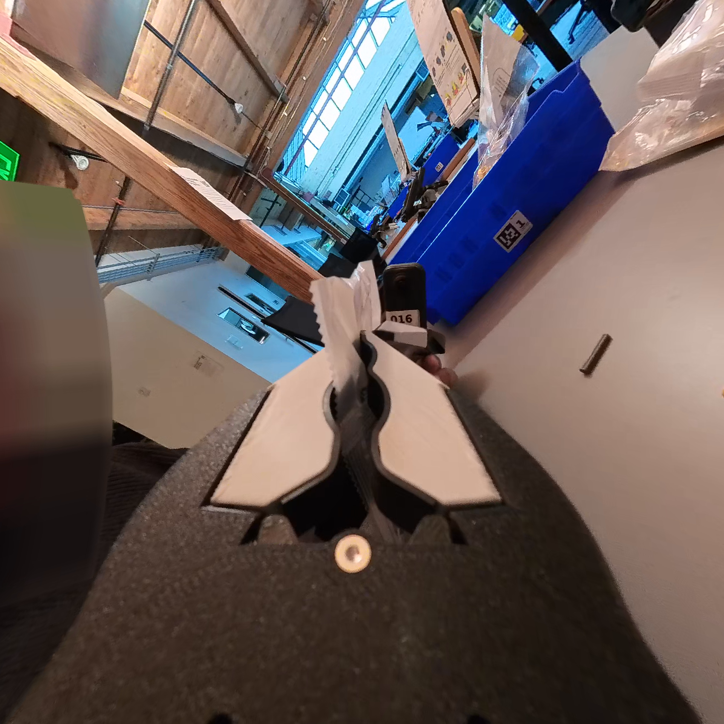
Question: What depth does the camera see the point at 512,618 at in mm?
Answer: 45

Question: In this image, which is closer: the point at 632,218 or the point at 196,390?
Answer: point at 632,218

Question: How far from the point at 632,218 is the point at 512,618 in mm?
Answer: 341

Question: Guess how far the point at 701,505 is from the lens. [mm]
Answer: 129

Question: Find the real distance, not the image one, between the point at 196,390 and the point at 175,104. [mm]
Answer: 3484

